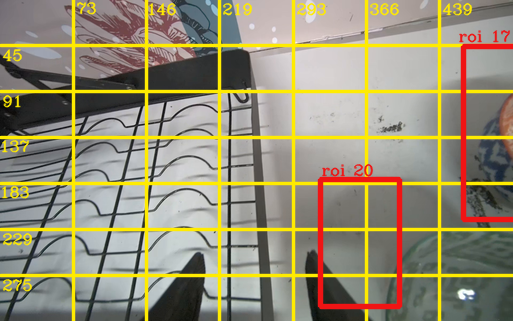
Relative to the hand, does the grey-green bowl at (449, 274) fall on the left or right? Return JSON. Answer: {"estimate": "right"}
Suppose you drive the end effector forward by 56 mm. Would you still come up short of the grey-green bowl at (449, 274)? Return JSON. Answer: {"estimate": false}
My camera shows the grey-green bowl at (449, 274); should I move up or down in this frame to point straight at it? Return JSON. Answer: {"estimate": "down"}
